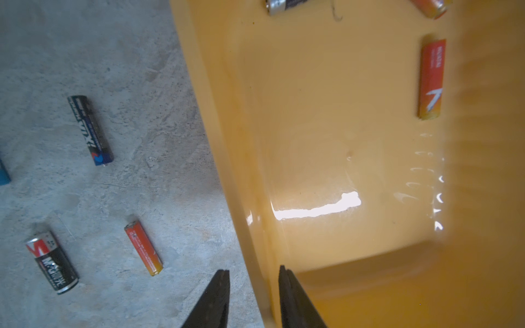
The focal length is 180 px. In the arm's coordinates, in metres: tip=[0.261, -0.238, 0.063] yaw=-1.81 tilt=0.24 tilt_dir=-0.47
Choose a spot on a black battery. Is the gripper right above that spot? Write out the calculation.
Black battery: at (57, 269)
Spot straight below the gripper: (256, 274)
Error right in the picture ≈ -0.151 m
Error up in the picture ≈ -0.031 m (measured parallel to the ground, though from here the point appears above the landing spot)
Picture right, in the arm's axes = (cos(yaw), sin(yaw)) = (cos(-1.81), sin(-1.81)) = (-0.237, -0.972)
Picture up, in the arm's axes = (-sin(yaw), cos(yaw)) = (0.972, -0.237)
Move = error right × picture right + error up × picture up = -0.151 × (-0.237, -0.972) + (-0.031) × (0.972, -0.237) = (0.006, 0.154) m
New position = tip + move = (0.261, -0.238) + (0.006, 0.154) = (0.267, -0.084) m
Length of the move = √(0.006² + 0.154²) = 0.154 m
Lined up (within 0.02 m)? 0.154 ≥ 0.02, so no
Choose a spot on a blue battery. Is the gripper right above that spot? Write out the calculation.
Blue battery: at (79, 103)
Spot straight below the gripper: (256, 274)
Error right in the picture ≈ -0.107 m
Error up in the picture ≈ 0.083 m
Picture right, in the arm's axes = (cos(yaw), sin(yaw)) = (cos(-1.81), sin(-1.81)) = (-0.237, -0.972)
Picture up, in the arm's axes = (-sin(yaw), cos(yaw)) = (0.972, -0.237)
Move = error right × picture right + error up × picture up = -0.107 × (-0.237, -0.972) + 0.083 × (0.972, -0.237) = (0.106, 0.084) m
New position = tip + move = (0.261, -0.238) + (0.106, 0.084) = (0.367, -0.154) m
Length of the move = √(0.106² + 0.084²) = 0.135 m
Lined up (within 0.02 m)? 0.135 ≥ 0.02, so no
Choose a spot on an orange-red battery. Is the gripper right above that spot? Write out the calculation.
Orange-red battery: at (133, 229)
Spot straight below the gripper: (256, 274)
Error right in the picture ≈ -0.088 m
Error up in the picture ≈ -0.001 m
Picture right, in the arm's axes = (cos(yaw), sin(yaw)) = (cos(-1.81), sin(-1.81)) = (-0.237, -0.972)
Picture up, in the arm's axes = (-sin(yaw), cos(yaw)) = (0.972, -0.237)
Move = error right × picture right + error up × picture up = -0.088 × (-0.237, -0.972) + (-0.001) × (0.972, -0.237) = (0.020, 0.086) m
New position = tip + move = (0.261, -0.238) + (0.020, 0.086) = (0.281, -0.152) m
Length of the move = √(0.020² + 0.086²) = 0.088 m
Lined up (within 0.02 m)? 0.088 ≥ 0.02, so no
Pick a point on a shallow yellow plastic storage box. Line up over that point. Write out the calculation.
Shallow yellow plastic storage box: at (374, 198)
Spot straight below the gripper: (256, 274)
Error right in the picture ≈ 0.094 m
Error up in the picture ≈ 0.018 m
Picture right, in the arm's axes = (cos(yaw), sin(yaw)) = (cos(-1.81), sin(-1.81)) = (-0.237, -0.972)
Picture up, in the arm's axes = (-sin(yaw), cos(yaw)) = (0.972, -0.237)
Move = error right × picture right + error up × picture up = 0.094 × (-0.237, -0.972) + 0.018 × (0.972, -0.237) = (-0.005, -0.096) m
New position = tip + move = (0.261, -0.238) + (-0.005, -0.096) = (0.256, -0.334) m
Length of the move = √((-0.005)² + (-0.096)²) = 0.096 m
Lined up before the move (within 0.02 m)? 0.096 ≥ 0.02, so no
